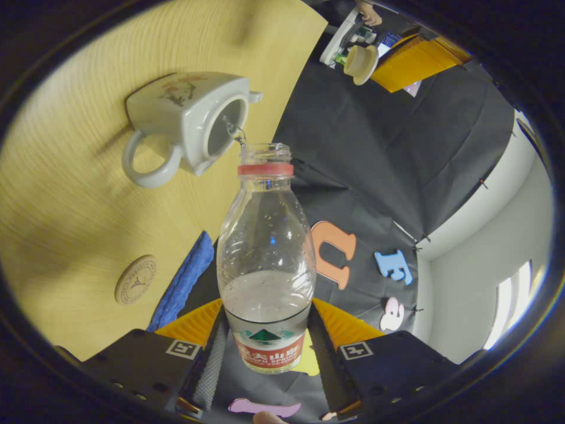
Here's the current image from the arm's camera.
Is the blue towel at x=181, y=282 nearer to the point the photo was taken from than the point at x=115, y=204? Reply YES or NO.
NO

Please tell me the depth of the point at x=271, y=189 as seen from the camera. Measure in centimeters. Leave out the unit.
10.2

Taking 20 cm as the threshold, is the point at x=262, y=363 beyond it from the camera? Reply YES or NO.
NO

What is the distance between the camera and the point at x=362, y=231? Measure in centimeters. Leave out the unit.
82.6

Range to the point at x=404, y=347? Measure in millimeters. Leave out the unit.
55

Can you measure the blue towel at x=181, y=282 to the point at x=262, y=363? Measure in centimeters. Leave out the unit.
31.7

